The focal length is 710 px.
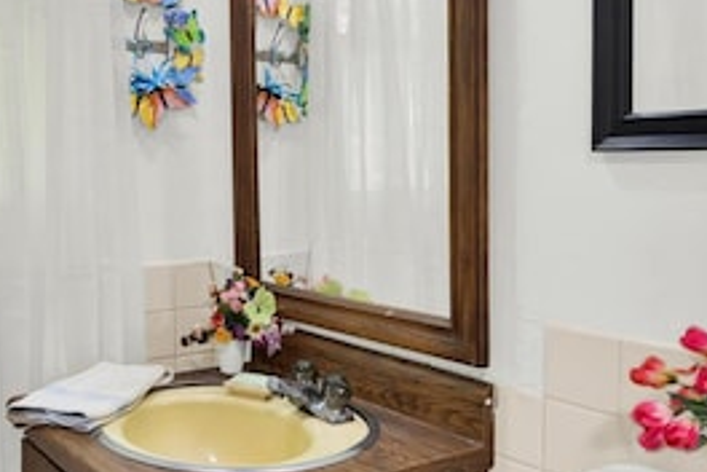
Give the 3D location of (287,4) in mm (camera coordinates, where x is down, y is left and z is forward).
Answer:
(-522, 157, 1588)

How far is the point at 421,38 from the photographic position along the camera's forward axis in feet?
4.49

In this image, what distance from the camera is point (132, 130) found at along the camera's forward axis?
63.2 inches

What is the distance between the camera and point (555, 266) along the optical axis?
1.22m

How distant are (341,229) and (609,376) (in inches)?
23.2

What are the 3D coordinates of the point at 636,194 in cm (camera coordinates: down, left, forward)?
(-6, -37, 113)

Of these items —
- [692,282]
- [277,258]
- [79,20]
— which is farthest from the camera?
[277,258]

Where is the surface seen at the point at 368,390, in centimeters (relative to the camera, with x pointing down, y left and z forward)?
(30, -1, 148)

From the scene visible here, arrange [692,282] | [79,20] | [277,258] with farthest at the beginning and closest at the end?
[277,258], [79,20], [692,282]

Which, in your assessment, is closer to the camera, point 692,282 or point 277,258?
point 692,282

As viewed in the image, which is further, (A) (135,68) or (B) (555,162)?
(A) (135,68)

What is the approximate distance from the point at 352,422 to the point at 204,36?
977 millimetres

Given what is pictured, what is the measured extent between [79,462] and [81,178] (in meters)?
0.61

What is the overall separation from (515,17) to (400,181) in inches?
14.0

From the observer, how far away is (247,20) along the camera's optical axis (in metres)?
1.66

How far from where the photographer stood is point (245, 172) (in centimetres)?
171

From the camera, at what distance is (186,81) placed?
5.41ft

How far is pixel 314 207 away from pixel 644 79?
0.70 m

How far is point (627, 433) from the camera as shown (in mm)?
1141

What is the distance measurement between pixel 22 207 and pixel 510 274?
3.07ft

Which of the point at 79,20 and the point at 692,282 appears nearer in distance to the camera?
the point at 692,282

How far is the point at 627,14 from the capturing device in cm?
111

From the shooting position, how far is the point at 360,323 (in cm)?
147
